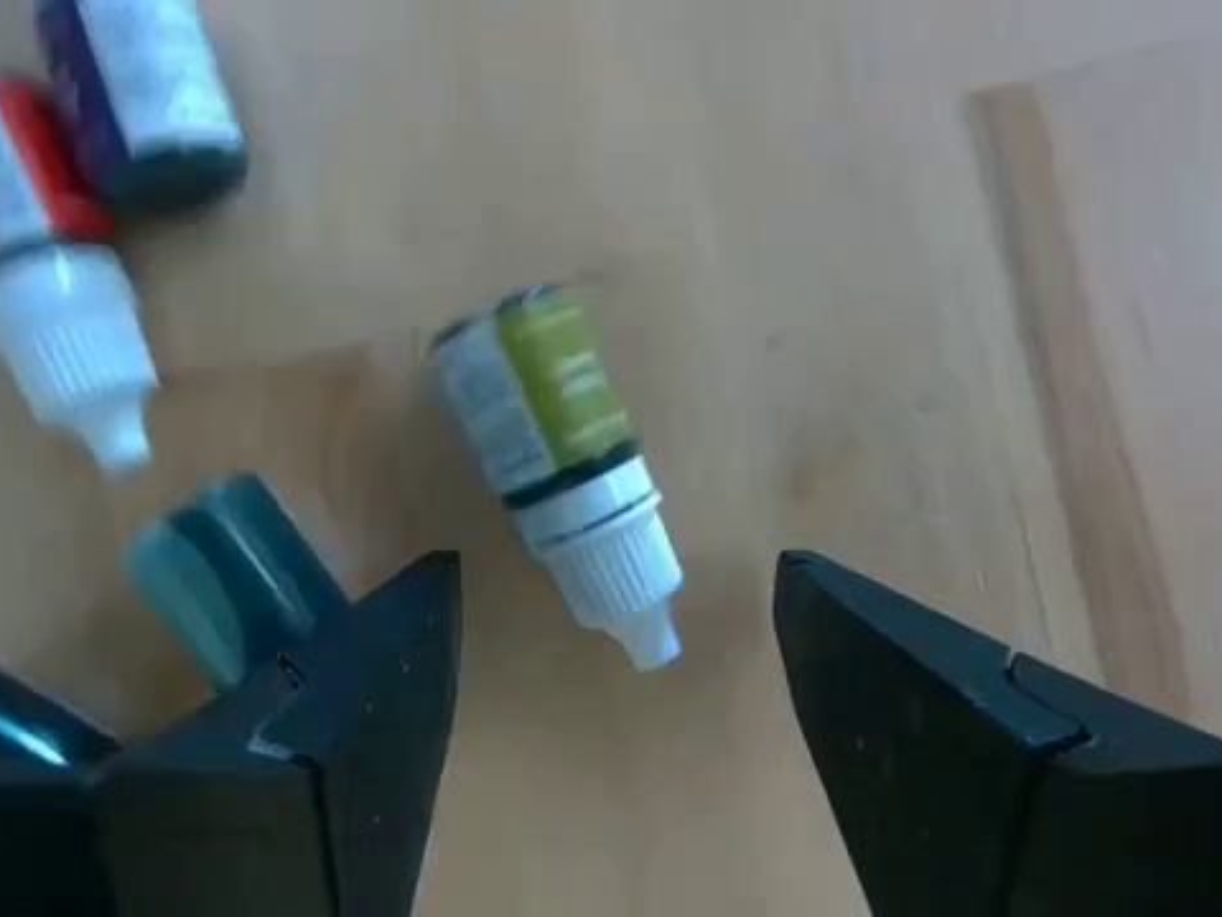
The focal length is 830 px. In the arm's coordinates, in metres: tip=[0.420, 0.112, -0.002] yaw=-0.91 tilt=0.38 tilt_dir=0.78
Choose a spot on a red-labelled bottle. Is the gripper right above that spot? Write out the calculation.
Red-labelled bottle: pixel (16, 255)
Spot straight below the gripper: (641, 598)
Error right in the image ~ -0.072 m
Error up in the image ~ 0.041 m
Image right, in the arm's axes = (cos(yaw), sin(yaw)) = (cos(-0.91), sin(-0.91)) = (0.614, -0.790)
Image up, in the arm's axes = (-sin(yaw), cos(yaw)) = (0.790, 0.614)
Move = error right * image right + error up * image up = -0.072 * (0.614, -0.790) + 0.041 * (0.790, 0.614) = (-0.012, 0.082) m
New position = tip + move = (0.420, 0.112) + (-0.012, 0.082) = (0.408, 0.194) m
Length of the move = sqrt((-0.012)**2 + 0.082**2) = 0.083 m
Lined up (within 0.02 m)? 0.083 >= 0.02, so no
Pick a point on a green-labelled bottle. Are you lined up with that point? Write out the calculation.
Green-labelled bottle: pixel (558, 459)
Spot straight below the gripper: (641, 598)
Error right in the image ~ -0.010 m
Error up in the image ~ 0.018 m
Image right, in the arm's axes = (cos(yaw), sin(yaw)) = (cos(-0.91), sin(-0.91)) = (0.614, -0.790)
Image up, in the arm's axes = (-sin(yaw), cos(yaw)) = (0.790, 0.614)
Move = error right * image right + error up * image up = -0.010 * (0.614, -0.790) + 0.018 * (0.790, 0.614) = (0.008, 0.019) m
New position = tip + move = (0.420, 0.112) + (0.008, 0.019) = (0.428, 0.131) m
Length of the move = sqrt(0.008**2 + 0.019**2) = 0.021 m
Lined up (within 0.02 m)? 0.021 >= 0.02, so no
